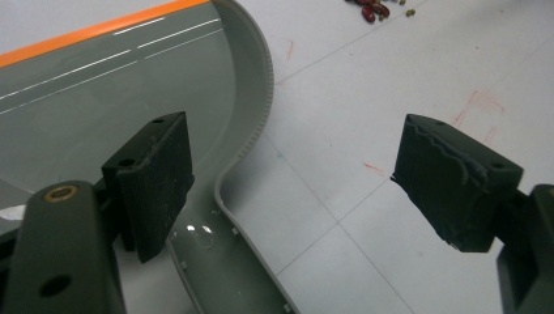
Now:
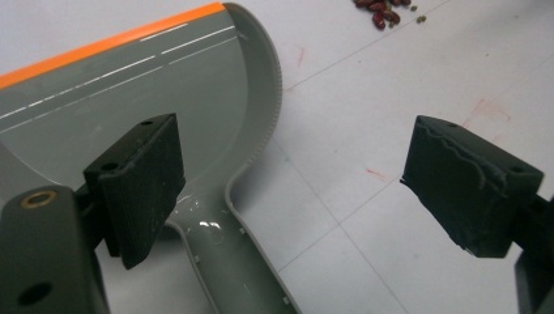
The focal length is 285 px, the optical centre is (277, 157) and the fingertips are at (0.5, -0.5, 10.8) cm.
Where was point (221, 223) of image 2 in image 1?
[211, 225]
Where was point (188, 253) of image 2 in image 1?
[174, 259]
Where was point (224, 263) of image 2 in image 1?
[215, 268]
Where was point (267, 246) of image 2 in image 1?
[262, 248]
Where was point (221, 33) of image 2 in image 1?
[205, 25]
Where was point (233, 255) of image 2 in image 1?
[225, 259]
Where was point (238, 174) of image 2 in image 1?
[227, 173]
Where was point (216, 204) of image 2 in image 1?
[205, 205]
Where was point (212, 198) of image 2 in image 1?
[200, 198]
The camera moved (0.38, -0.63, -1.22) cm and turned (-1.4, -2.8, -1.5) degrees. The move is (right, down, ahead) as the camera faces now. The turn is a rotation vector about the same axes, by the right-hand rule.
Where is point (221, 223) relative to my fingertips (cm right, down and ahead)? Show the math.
In image 1: (211, 225)
Lens distortion: small
Without the rotation = (211, 225) rotated by (1.4, 2.8, 1.5) degrees = (224, 215)
Shift in y = 215 - 223 = -8 px, too small to triangulate
Depth ≈ 13.3 cm
Right of the camera = (x - centre x) × depth / focal length = (221 - 277) × 13.3 / 285 = -2.6 cm
Down from the camera = (y - centre y) × depth / focal length = (223 - 157) × 13.3 / 285 = 3.1 cm
Offset = (right, down, depth) - fingertips = (-2.6, 3.1, 13.3) - (0.5, -0.5, 10.8) = (-3.1, 3.6, 2.5) cm
Between the fingers? no
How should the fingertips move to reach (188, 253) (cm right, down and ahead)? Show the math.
In image 1: (174, 259)
Lens distortion: small
Without the rotation = (174, 259) rotated by (1.4, 2.8, 1.5) degrees = (188, 247)
Shift in y = 247 - 253 = -6 px, too small to triangulate
Depth ≈ 11.9 cm
Right of the camera = (x - centre x) × depth / focal length = (188 - 277) × 11.9 / 285 = -3.7 cm
Down from the camera = (y - centre y) × depth / focal length = (253 - 157) × 11.9 / 285 = 4.0 cm
Offset = (right, down, depth) - fingertips = (-3.7, 4.0, 11.9) - (0.5, -0.5, 10.8) = (-4.2, 4.5, 1.1) cm
Between the fingers? no
